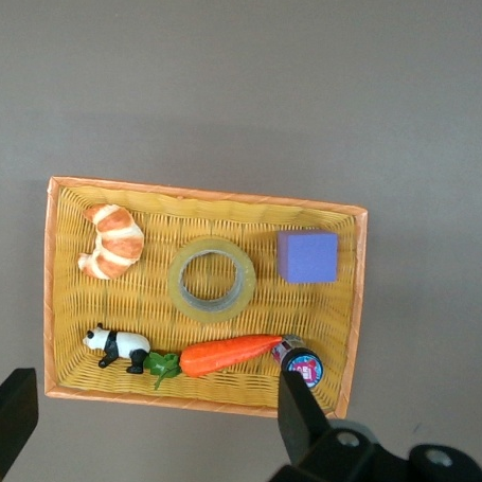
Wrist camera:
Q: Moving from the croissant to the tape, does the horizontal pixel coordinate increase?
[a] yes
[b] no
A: a
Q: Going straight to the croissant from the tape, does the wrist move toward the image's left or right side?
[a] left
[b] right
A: a
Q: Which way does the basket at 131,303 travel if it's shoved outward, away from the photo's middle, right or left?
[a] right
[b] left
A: b
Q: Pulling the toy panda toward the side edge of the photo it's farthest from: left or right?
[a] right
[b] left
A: a
